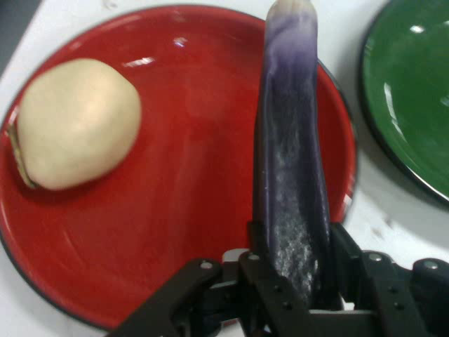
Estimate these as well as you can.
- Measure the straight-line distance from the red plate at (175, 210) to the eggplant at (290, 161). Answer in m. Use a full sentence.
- The real-world distance between the red plate at (175, 210) and the eggplant at (290, 161) is approximately 0.134 metres.
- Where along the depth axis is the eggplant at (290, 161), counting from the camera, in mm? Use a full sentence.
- The eggplant at (290, 161) lies at roughly 187 millimetres from the camera.
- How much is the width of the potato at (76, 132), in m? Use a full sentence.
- The potato at (76, 132) is roughly 0.086 metres across.
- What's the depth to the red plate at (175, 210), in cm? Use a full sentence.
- The red plate at (175, 210) is at a depth of 29.9 centimetres.
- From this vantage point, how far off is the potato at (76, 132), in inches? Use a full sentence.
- The estimated depth of the potato at (76, 132) from the camera is 10.2 inches.
